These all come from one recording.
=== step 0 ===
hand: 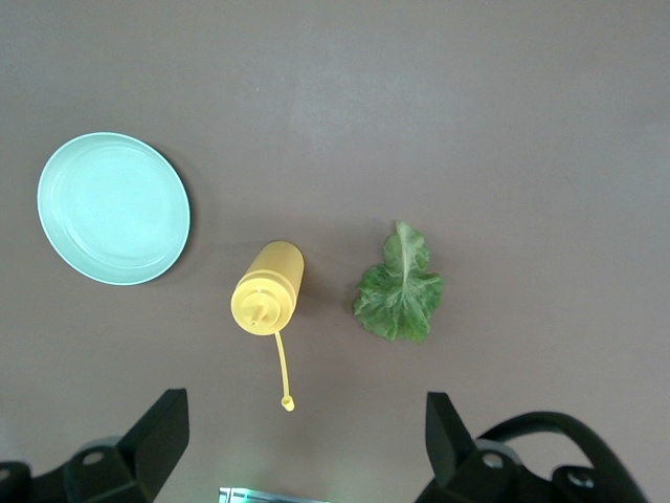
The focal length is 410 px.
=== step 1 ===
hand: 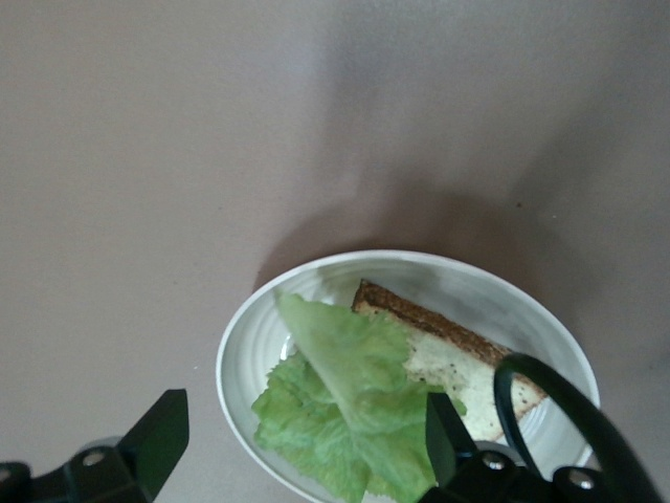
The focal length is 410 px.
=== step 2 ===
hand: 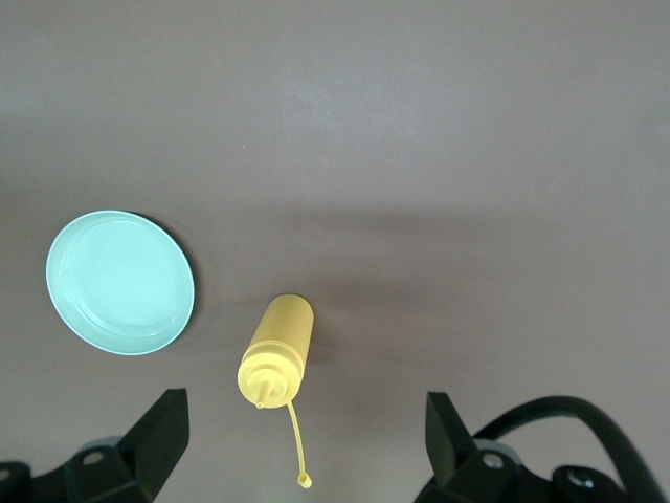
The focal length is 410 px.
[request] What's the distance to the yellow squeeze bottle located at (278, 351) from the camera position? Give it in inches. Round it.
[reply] 16 inches
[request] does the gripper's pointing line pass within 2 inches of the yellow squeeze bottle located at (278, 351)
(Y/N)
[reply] N
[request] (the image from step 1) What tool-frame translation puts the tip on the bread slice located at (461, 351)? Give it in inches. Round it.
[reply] right: 3 inches / up: 0 inches / forward: 1 inch
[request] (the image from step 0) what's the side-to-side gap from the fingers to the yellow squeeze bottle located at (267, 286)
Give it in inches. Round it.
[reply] left: 2 inches
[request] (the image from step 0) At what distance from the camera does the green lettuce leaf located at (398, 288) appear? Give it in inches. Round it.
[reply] 22 inches
